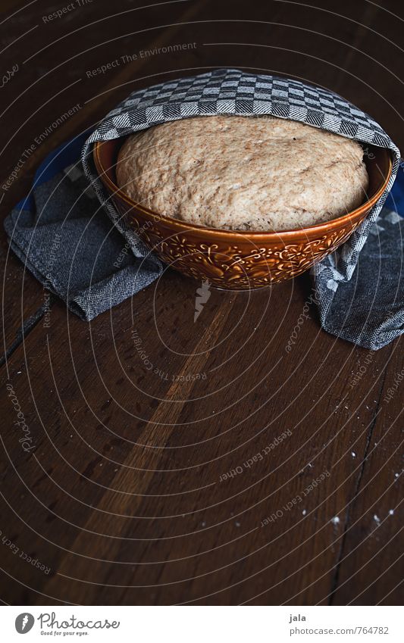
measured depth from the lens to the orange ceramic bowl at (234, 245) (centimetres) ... 81.0
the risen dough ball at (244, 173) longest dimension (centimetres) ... 23.3
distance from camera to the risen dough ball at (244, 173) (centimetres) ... 84.2
